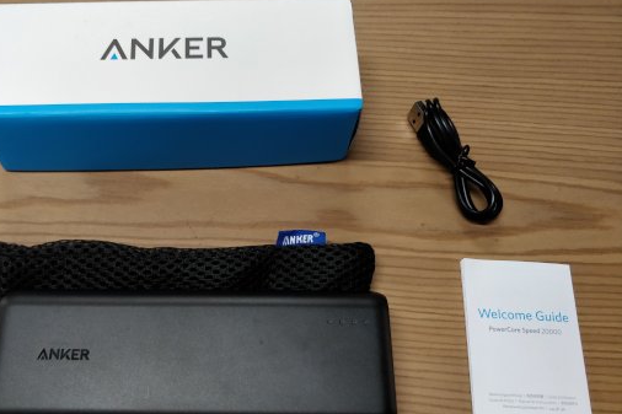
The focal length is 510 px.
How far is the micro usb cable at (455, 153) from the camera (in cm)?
26.7
